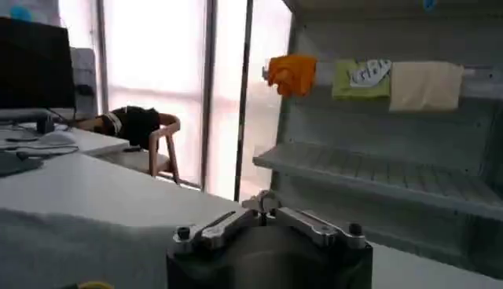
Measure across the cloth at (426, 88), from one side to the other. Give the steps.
Actual size ≈ 15.1 cm
Opposite edges: (426, 62), (426, 110)
Size in the image = 110 − 62 = 48 px
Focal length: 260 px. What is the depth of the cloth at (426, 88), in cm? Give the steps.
Depth = focal length × actual size / size in the image = 260 × 15.1 / 48 = 81.8 cm
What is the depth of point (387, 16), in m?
1.145
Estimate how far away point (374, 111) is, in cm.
122.2
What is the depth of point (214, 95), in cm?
189.9
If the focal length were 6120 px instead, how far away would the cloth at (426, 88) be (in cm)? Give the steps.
Depth = focal length × actual size / size in the image = 6120 × 15.1 / 48 = 1925.2 cm
